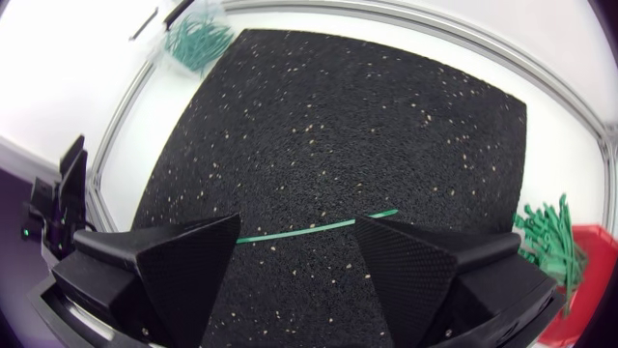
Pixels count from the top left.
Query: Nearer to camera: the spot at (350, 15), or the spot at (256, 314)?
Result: spot at (256, 314)
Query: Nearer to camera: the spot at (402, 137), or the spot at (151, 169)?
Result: spot at (402, 137)
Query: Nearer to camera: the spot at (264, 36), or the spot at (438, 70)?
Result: spot at (438, 70)
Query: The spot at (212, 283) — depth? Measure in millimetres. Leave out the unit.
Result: 77
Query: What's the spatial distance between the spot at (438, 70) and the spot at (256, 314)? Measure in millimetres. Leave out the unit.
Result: 441
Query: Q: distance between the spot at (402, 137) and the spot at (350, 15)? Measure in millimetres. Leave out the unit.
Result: 292
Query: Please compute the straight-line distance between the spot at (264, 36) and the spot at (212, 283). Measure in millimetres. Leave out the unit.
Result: 458
